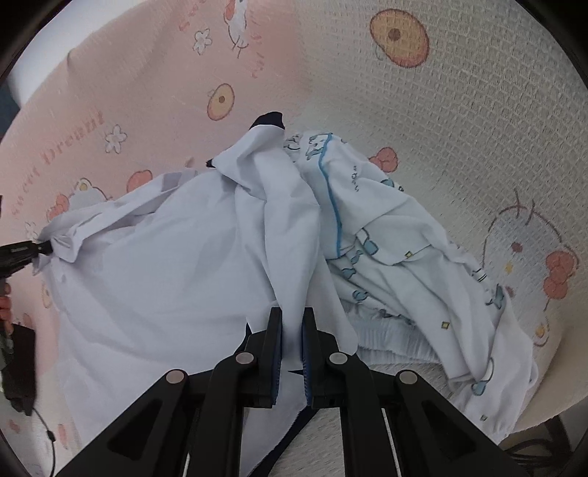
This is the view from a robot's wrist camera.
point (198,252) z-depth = 159 mm.
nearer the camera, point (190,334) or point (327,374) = Point (327,374).
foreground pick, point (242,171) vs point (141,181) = Point (242,171).
